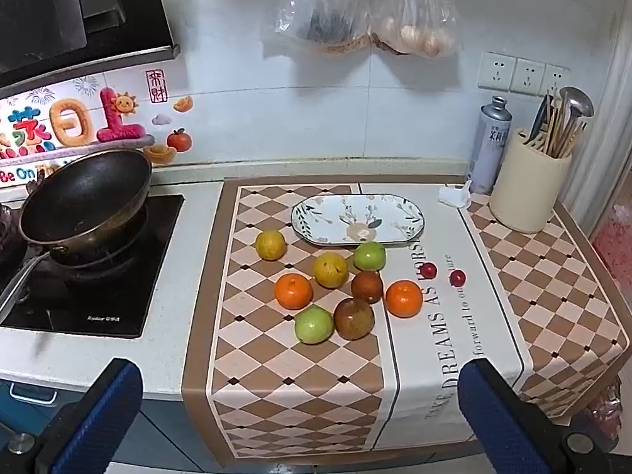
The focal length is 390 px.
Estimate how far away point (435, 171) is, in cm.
94.1
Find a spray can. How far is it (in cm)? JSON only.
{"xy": [495, 119], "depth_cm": 75.4}
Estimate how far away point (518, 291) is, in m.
0.66
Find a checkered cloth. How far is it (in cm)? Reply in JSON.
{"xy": [282, 397], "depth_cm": 54.6}
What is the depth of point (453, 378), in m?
0.55
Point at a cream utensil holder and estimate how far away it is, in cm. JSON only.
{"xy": [530, 179], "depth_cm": 69.4}
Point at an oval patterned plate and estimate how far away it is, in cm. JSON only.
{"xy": [324, 219], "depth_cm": 81.7}
